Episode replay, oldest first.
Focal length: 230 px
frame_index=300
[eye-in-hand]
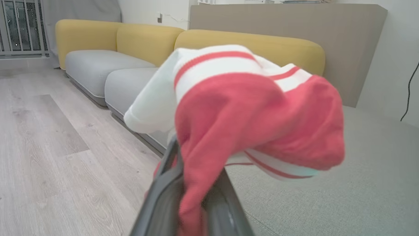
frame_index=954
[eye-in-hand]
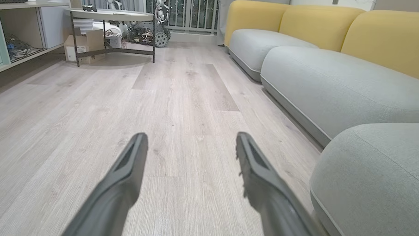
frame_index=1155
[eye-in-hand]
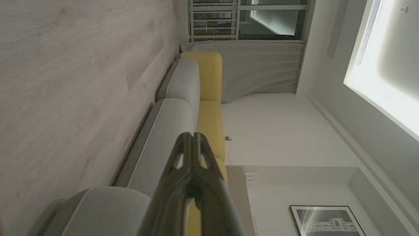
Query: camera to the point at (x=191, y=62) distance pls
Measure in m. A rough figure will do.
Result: 2.77 meters
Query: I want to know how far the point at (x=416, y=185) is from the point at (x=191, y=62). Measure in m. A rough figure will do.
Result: 2.71 meters
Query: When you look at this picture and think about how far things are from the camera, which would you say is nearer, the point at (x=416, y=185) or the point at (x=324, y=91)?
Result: The point at (x=416, y=185)
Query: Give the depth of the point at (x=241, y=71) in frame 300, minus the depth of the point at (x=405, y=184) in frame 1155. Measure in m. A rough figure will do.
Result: -2.32 meters
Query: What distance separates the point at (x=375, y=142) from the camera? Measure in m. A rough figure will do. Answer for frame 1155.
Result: 2.87 meters
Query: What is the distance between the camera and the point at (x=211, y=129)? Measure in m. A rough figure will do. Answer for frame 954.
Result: 1.22 meters
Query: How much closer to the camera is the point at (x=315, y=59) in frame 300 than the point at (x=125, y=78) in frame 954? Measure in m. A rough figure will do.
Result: 0.55 meters
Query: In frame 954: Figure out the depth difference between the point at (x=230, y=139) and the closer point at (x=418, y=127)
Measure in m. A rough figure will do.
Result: 0.53 meters
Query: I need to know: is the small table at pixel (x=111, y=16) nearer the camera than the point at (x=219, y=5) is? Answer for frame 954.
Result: Yes
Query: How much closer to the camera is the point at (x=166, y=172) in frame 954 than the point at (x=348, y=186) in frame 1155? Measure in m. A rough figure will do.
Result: 1.93 meters
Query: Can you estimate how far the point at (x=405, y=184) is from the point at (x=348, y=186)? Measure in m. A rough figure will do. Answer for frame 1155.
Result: 0.57 meters
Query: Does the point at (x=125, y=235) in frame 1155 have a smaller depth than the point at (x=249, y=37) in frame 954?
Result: Yes
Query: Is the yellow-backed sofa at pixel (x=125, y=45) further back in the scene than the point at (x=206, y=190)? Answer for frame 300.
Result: Yes
